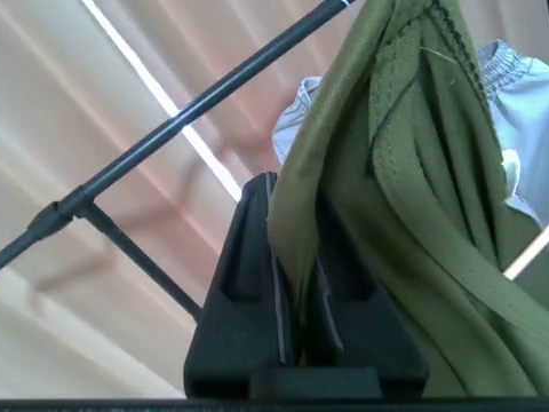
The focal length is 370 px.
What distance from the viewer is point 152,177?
2.386ft

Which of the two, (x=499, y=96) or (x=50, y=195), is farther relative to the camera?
(x=50, y=195)

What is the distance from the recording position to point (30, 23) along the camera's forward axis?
1.791 feet

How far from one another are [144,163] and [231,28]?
0.29 metres

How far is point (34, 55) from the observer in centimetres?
57.4

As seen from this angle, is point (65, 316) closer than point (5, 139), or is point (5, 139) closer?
point (5, 139)

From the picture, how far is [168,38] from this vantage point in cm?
61.9

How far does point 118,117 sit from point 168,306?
1.497 feet

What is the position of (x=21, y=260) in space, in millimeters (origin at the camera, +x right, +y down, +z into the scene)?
(-455, 97, 657)

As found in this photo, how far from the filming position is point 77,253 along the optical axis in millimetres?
721

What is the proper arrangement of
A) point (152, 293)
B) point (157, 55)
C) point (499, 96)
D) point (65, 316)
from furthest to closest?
point (152, 293) → point (65, 316) → point (157, 55) → point (499, 96)

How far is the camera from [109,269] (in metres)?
0.77

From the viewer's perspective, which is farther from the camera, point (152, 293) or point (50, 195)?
point (152, 293)

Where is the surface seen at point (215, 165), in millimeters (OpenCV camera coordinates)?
(-112, -76, 705)

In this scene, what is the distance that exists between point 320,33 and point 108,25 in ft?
1.17

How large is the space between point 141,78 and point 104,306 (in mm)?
463

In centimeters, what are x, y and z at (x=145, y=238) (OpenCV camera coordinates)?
(-25.4, 6.3, 73.3)

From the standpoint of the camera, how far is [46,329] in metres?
0.77

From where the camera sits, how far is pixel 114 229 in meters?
0.52

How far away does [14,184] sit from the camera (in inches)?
24.27

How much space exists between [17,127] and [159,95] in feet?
0.73

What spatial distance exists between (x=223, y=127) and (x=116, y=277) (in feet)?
1.27

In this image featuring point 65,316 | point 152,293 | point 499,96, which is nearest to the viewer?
point 499,96
